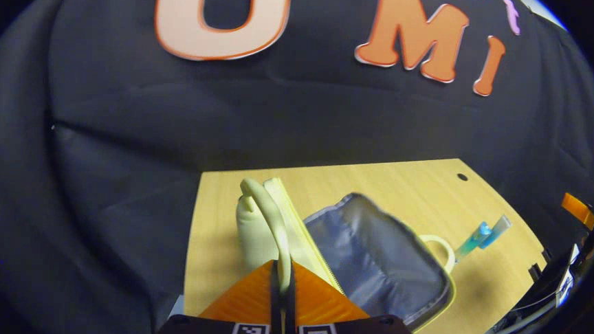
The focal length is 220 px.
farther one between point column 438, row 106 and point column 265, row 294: point column 438, row 106
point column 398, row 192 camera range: 0.502 meters
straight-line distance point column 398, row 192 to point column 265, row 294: 0.493 meters
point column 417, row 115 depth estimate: 0.556 meters
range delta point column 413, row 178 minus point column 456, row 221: 0.174 meters
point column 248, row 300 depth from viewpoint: 0.082 meters
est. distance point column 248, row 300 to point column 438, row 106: 0.690 meters
